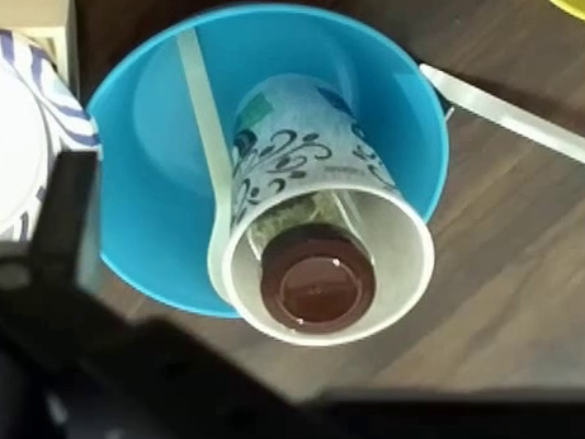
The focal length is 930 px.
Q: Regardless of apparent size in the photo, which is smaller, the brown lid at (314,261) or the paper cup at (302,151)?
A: brown lid
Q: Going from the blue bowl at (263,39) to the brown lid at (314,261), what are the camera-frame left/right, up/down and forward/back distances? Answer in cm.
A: right: 0.8 / down: 8.9 / back: 11.5
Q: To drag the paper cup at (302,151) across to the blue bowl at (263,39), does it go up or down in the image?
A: up
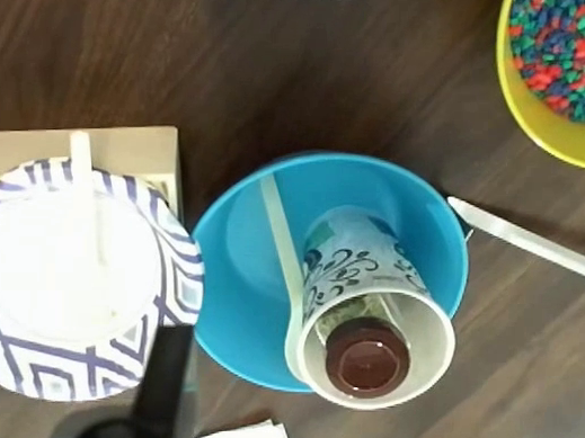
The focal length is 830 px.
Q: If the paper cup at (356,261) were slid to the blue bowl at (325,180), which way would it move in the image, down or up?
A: up
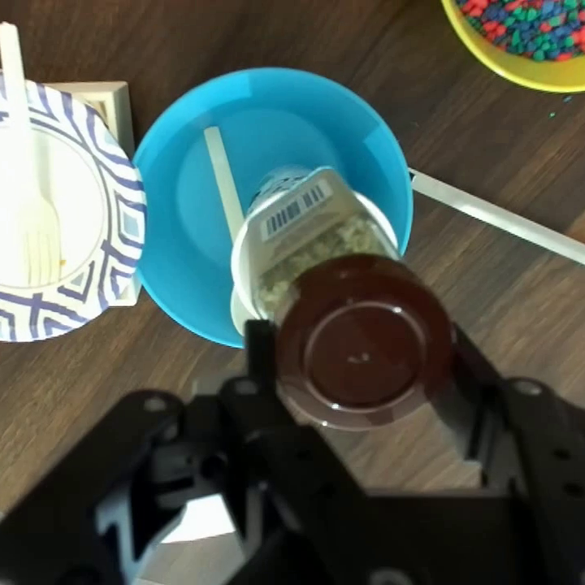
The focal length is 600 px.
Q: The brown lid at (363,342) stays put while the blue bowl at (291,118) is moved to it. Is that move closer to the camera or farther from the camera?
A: closer
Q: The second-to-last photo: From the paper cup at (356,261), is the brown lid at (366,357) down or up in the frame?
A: down
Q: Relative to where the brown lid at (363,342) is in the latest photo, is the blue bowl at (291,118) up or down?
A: up
